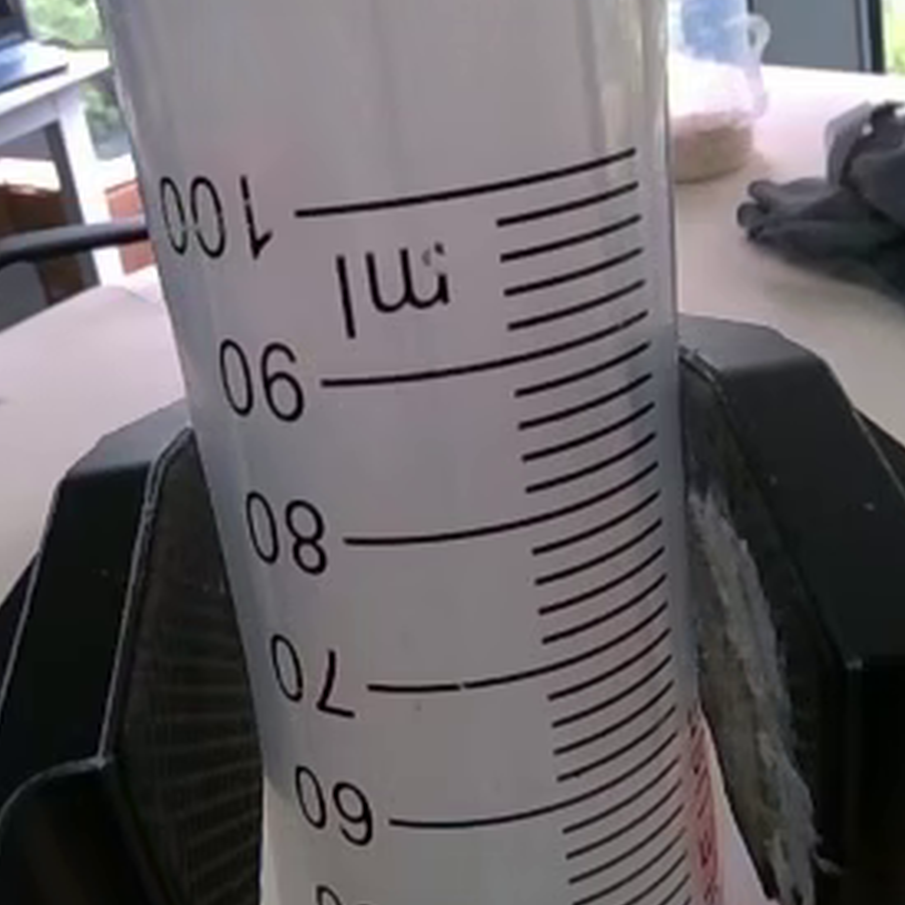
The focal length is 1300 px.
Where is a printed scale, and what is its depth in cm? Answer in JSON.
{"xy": [422, 389], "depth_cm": 7.5}
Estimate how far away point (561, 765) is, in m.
0.08
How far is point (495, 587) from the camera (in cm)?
7.9
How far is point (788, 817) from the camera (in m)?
0.07
